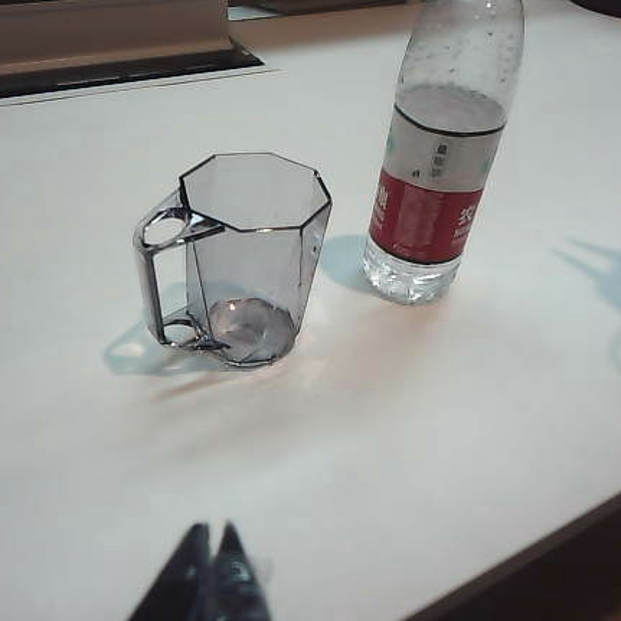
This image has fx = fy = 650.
From the end effector fingertips to the mug near (245, 258) it is 24 centimeters.
